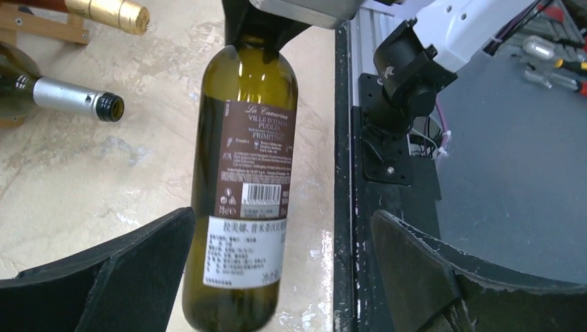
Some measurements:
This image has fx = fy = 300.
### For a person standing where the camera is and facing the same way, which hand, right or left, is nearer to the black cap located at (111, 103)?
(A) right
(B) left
B

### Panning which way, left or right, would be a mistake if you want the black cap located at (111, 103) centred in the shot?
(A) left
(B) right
B

